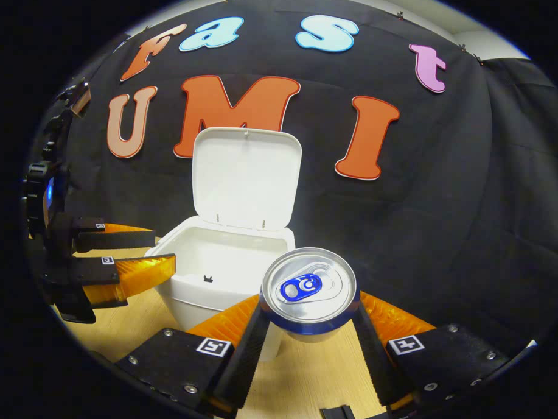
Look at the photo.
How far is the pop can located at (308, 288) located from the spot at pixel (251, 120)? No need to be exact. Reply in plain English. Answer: The pop can located at (308, 288) and the spot at pixel (251, 120) are 21 inches apart.
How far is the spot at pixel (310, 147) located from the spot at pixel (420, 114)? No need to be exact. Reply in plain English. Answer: The spot at pixel (310, 147) and the spot at pixel (420, 114) are 16 inches apart.
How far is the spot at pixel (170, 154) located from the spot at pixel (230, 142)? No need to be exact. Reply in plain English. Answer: The spot at pixel (170, 154) and the spot at pixel (230, 142) are 15 inches apart.
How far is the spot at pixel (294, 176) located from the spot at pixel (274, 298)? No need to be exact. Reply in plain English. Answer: The spot at pixel (294, 176) and the spot at pixel (274, 298) are 10 inches apart.
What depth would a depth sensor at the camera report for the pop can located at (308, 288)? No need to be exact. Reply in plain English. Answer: The camera is separated from the pop can located at (308, 288) by 4 inches.
